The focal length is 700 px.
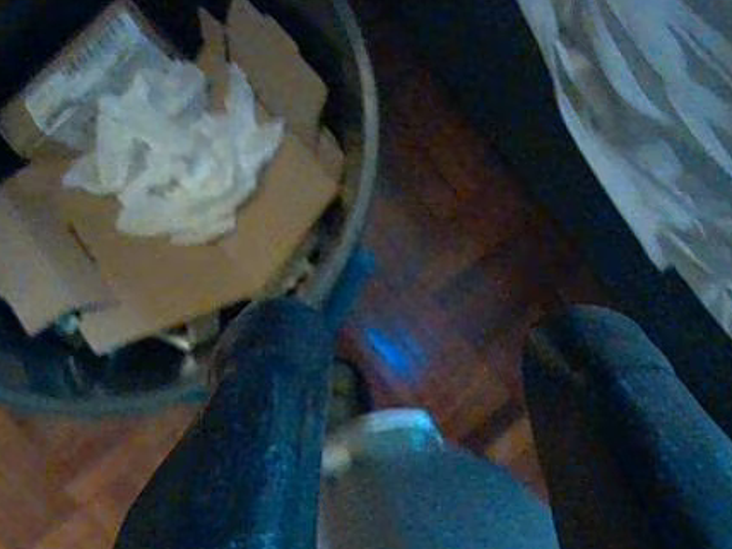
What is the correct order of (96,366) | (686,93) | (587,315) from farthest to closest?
(96,366) > (686,93) > (587,315)

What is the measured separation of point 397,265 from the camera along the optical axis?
26.11 inches

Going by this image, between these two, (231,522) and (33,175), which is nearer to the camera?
(231,522)

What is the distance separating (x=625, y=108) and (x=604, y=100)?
14mm

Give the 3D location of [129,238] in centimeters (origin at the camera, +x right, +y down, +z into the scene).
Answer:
(-16.8, -2.5, 49.3)

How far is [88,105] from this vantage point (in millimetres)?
497

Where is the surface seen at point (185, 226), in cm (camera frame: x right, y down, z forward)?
(-13.0, -3.4, 49.9)

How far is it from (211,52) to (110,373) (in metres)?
0.238

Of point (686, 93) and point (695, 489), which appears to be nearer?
point (695, 489)

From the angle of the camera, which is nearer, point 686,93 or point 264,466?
point 264,466

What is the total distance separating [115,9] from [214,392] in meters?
0.478

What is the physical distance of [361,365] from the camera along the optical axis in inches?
25.91

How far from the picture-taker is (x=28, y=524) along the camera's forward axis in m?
0.640

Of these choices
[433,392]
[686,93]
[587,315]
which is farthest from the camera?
[433,392]

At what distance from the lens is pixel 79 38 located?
19.08 inches

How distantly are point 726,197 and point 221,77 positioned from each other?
1.133ft

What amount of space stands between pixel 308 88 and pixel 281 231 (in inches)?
3.92

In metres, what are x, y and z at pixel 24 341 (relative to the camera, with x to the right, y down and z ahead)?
(-0.208, 0.041, 0.421)

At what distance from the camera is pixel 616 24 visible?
36.7 cm

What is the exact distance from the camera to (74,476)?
64.3cm

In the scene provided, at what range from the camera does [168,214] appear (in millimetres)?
499

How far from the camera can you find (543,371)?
9.4 cm

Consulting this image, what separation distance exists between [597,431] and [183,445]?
0.043 meters
